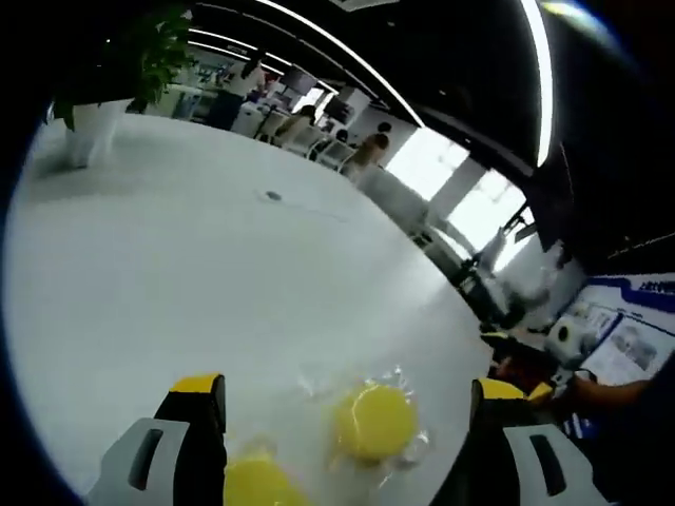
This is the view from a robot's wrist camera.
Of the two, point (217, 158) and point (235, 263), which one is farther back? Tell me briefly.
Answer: Point (217, 158), I'd say.
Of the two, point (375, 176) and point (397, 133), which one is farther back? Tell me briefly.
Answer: Point (397, 133), I'd say.
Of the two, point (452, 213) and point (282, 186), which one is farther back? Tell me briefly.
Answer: Point (452, 213), I'd say.
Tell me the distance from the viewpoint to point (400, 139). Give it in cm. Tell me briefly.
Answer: Point (400, 139) sits about 472.6 cm away.
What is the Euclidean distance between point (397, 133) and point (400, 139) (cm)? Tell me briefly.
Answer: roughly 22.6 cm
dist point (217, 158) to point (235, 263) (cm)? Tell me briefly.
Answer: roughly 38.4 cm
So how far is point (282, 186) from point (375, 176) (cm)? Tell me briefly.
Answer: I'd say 81.1 cm.
